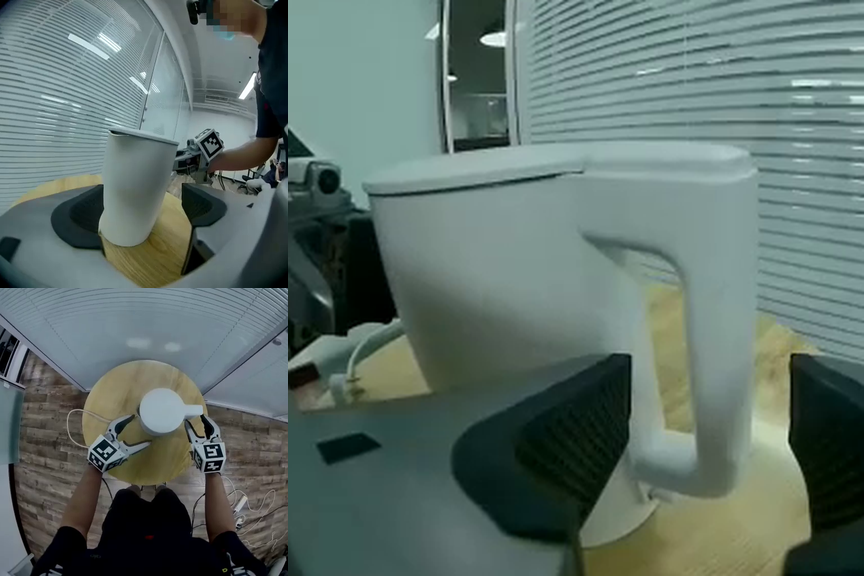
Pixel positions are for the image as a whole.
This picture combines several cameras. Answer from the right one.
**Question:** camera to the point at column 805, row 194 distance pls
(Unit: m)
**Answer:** ~0.313 meters

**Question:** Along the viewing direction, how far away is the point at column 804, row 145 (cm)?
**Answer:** ~28.9 centimeters

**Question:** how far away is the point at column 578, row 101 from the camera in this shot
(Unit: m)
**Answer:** ~0.612 meters

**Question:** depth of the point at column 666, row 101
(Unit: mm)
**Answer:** ~438 millimeters

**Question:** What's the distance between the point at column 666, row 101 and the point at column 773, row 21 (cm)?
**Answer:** ~21.8 centimeters

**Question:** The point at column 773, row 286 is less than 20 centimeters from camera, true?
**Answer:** no

